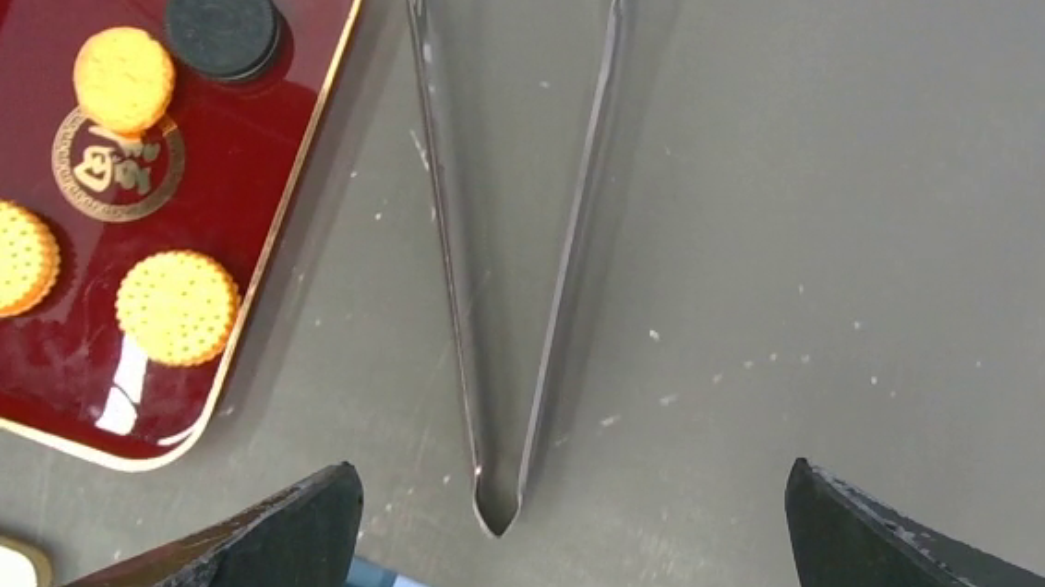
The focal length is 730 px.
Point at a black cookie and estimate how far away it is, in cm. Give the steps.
Position in the image: (224, 21)
Endpoints: (165, 23), (281, 23)
Apparent size = 281 - 165 = 116 px
Actual size ≈ 4.7 cm
Distance from the camera = focal length · actual size / apparent size = 730 · 4.7 / 116 = 29.6 cm
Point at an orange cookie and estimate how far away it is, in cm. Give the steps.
Position in the image: (178, 298)
Endpoints: (117, 309), (237, 309)
Apparent size = 237 - 117 = 120 px
Actual size ≈ 4.9 cm
Distance from the camera = focal length · actual size / apparent size = 730 · 4.9 / 120 = 29.8 cm
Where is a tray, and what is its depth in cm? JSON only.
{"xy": [207, 183], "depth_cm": 30.8}
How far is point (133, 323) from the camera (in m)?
0.295
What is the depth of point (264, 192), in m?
0.309
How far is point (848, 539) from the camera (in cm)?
11.7
